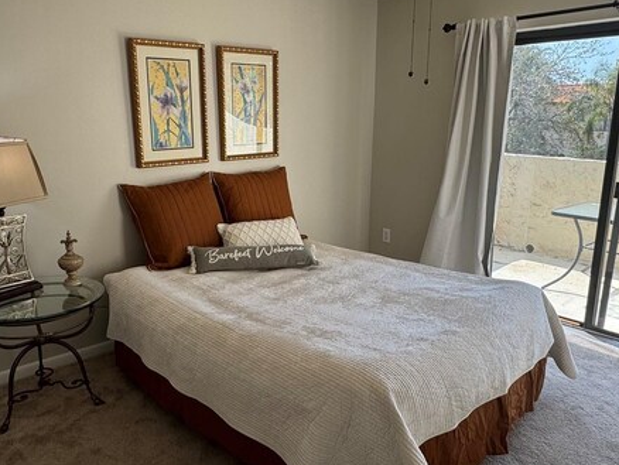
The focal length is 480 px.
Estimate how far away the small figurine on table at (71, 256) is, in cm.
253.5
